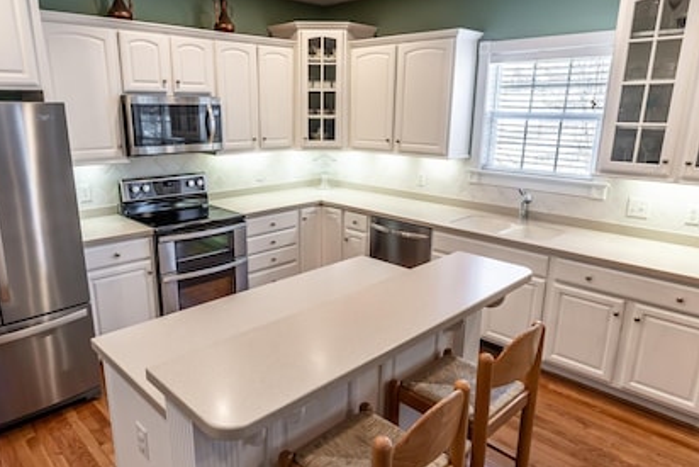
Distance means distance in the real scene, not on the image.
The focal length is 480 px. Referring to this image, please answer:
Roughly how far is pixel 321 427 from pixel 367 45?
3265mm

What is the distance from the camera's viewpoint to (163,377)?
1221 mm

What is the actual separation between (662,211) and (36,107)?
362cm

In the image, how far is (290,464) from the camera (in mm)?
1413

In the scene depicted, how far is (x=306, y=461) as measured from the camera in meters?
1.42

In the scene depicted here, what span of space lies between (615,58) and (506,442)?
87.8 inches

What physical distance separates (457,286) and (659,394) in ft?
5.67

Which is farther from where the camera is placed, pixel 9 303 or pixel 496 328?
pixel 496 328

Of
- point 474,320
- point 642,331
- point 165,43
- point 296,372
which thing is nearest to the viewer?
point 296,372

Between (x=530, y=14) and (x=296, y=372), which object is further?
(x=530, y=14)

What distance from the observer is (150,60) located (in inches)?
129

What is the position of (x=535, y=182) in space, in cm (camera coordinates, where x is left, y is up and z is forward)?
(-135, 37, 361)

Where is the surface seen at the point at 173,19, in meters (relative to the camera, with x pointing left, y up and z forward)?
(1.34, 1.63, 3.60)

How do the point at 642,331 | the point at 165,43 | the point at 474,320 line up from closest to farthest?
1. the point at 474,320
2. the point at 642,331
3. the point at 165,43

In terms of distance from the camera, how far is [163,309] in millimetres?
3311

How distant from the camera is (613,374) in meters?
2.92

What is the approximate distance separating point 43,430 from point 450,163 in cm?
337

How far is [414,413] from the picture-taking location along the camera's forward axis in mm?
2121

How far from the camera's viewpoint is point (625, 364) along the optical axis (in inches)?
113

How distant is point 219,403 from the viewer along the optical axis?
3.67 feet

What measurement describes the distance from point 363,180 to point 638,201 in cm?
231

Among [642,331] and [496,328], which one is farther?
[496,328]

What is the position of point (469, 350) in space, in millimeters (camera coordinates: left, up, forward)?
(-545, -541, 2247)
